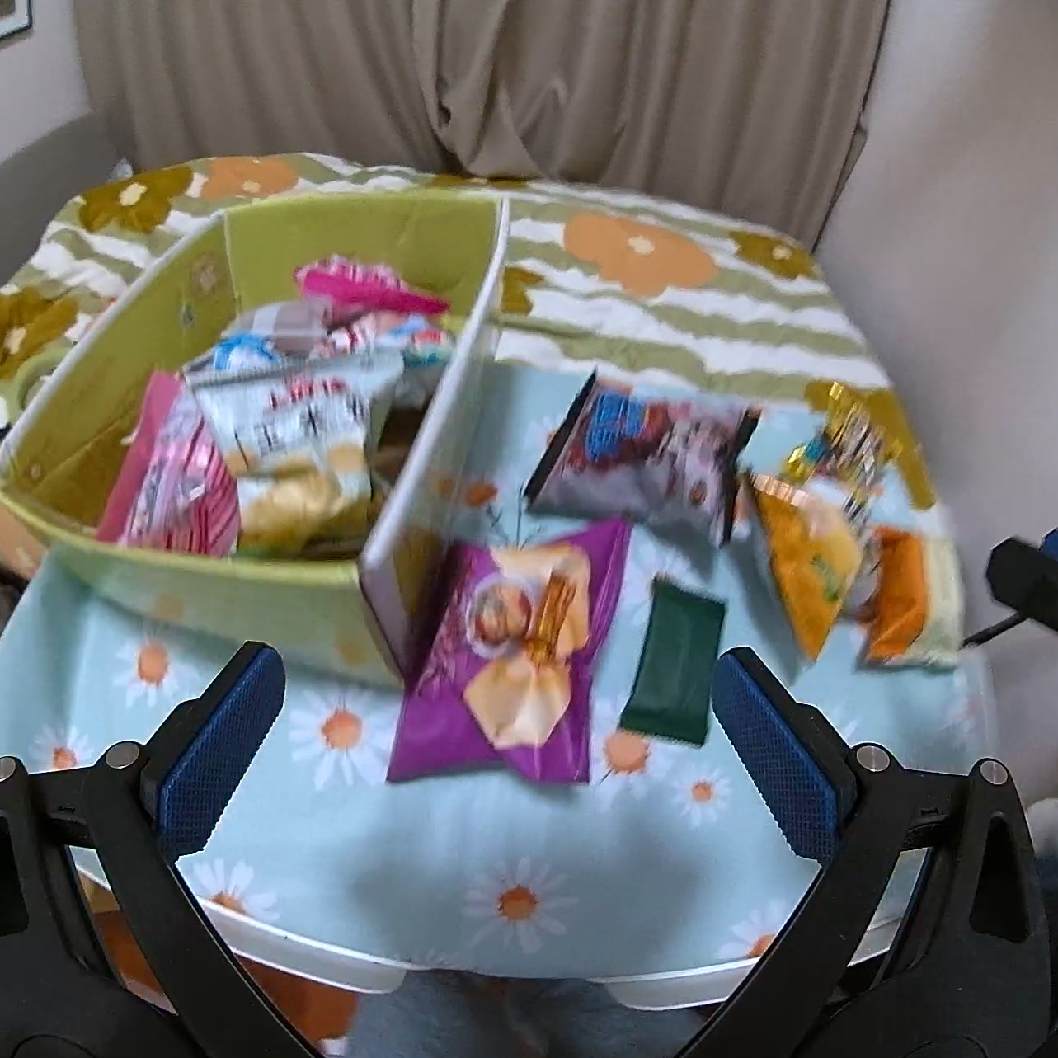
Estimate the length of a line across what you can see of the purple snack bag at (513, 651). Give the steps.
Actual size ≈ 7.4 cm
Opposite edges: (434, 638), (591, 664)
Apparent size = sqrt((591 - 434)^2 + (664 - 638)^2) = 159 px
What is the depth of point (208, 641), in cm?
27.5
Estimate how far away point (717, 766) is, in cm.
23.0
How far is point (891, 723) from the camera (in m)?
0.238
